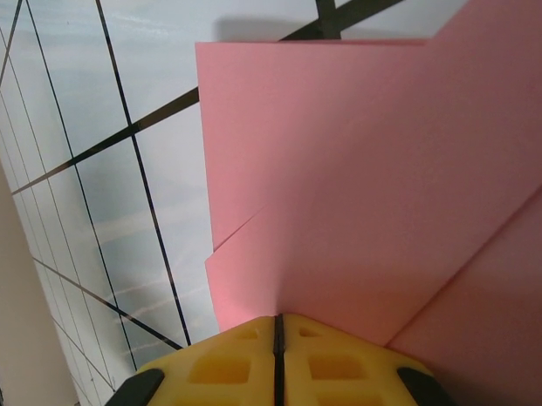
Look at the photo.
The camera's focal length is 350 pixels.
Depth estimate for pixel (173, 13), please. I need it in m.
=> 0.096 m
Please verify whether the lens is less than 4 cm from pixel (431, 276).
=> nope
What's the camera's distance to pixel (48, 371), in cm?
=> 61.7 cm
